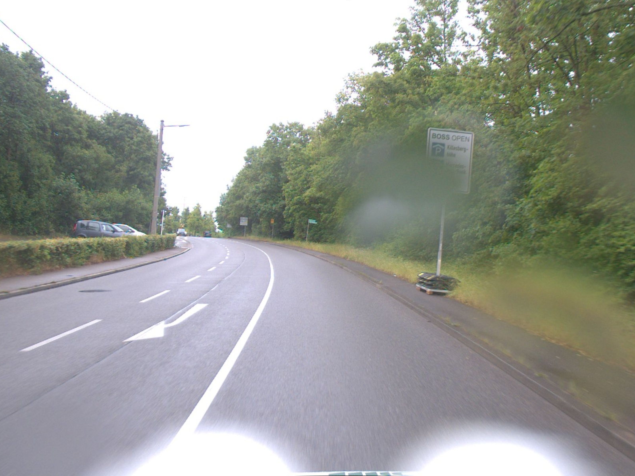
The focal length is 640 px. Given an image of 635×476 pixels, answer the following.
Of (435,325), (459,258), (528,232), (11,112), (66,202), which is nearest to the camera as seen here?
(435,325)

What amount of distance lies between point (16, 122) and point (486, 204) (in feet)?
133

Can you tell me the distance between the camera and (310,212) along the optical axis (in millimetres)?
75459

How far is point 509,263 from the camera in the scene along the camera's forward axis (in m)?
18.7

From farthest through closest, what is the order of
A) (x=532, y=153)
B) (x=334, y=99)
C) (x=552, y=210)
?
(x=334, y=99) → (x=532, y=153) → (x=552, y=210)

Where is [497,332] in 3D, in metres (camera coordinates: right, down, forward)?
(2.82, 1.41, 9.95)

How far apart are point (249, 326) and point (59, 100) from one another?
210ft

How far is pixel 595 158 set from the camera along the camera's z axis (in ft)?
45.2

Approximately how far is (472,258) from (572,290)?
9231 mm

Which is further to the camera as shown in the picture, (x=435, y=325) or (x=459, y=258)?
(x=459, y=258)

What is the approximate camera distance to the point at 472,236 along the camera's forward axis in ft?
80.7

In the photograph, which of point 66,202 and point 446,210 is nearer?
point 446,210

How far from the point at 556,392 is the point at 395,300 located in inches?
377

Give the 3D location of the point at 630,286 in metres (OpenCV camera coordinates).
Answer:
(6.11, 0.91, 12.26)

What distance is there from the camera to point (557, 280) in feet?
48.1

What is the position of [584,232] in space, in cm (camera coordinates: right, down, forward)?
(604, -12, 1428)

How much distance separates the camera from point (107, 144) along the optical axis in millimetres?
77698

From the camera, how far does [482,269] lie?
22.7 metres

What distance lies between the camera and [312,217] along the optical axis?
236ft

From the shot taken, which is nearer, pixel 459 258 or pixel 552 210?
pixel 552 210

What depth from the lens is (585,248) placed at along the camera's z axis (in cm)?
1359

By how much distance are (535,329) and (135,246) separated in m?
26.9

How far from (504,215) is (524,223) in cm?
372
